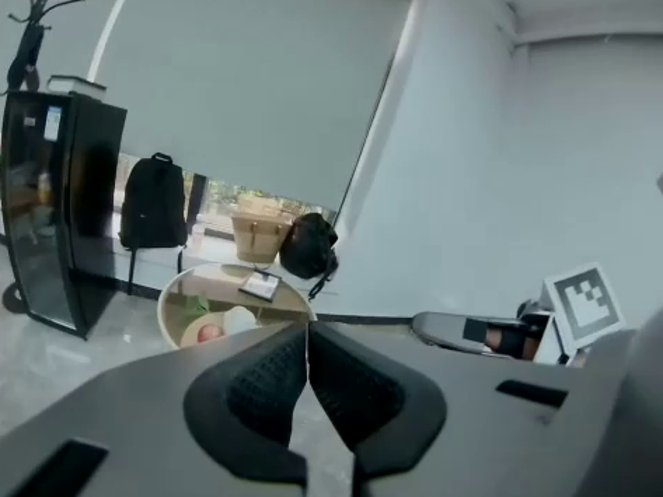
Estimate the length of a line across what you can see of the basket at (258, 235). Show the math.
Actual span ≈ 29.8 cm
Edge pixels: (234, 236), (282, 240)
Span in the image = √((282 - 234)² + (240 - 236)²) = 48 px
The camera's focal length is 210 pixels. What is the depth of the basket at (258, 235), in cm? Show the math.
Depth = focal length · actual span / span in the image = 210 · 29.8 / 48 = 130.4 cm
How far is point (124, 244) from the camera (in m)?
0.919
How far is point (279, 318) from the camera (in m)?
0.838
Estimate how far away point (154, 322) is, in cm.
102.1
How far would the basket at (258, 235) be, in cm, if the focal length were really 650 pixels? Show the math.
Depth = focal length · actual span / span in the image = 650 · 29.8 / 48 = 403.5 cm
